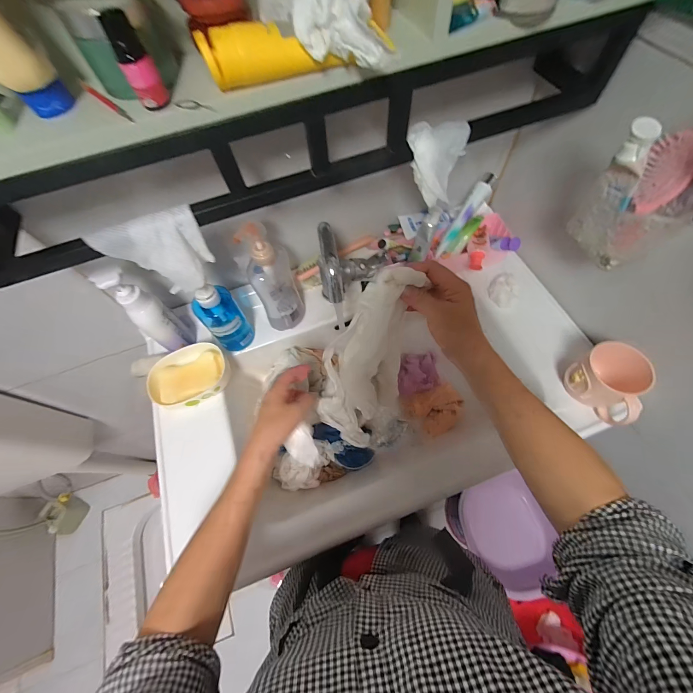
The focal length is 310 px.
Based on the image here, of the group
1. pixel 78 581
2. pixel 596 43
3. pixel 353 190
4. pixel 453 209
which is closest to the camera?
pixel 596 43

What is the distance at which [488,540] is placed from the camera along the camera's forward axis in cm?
82.3

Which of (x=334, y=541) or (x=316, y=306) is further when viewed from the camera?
(x=316, y=306)

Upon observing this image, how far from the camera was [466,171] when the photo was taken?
0.619 metres

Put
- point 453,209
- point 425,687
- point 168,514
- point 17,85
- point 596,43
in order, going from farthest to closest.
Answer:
1. point 453,209
2. point 168,514
3. point 596,43
4. point 17,85
5. point 425,687

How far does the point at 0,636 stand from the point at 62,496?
0.531 m

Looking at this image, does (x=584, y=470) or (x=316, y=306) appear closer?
(x=584, y=470)

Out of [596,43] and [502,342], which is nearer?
[596,43]

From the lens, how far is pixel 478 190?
0.575m

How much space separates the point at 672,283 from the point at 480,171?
14.44 inches

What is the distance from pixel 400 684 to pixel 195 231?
0.450 meters

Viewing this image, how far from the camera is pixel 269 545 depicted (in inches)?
17.42

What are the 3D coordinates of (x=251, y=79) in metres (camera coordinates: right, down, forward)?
(-0.083, -0.233, 0.271)

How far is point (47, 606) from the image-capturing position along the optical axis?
3.830 feet

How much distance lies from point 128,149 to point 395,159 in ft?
0.933

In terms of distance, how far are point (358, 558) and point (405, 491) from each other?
11.7cm

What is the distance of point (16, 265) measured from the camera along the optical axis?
324 millimetres

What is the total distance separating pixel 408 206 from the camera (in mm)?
626

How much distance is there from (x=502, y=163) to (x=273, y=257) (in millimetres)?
488

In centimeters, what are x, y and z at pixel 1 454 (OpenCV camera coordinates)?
(-88.7, 27.8, 79.6)

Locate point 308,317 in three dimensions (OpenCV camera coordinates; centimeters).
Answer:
(-7.9, -6.1, 64.9)

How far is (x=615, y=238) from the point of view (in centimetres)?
38.8

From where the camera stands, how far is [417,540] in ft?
1.794
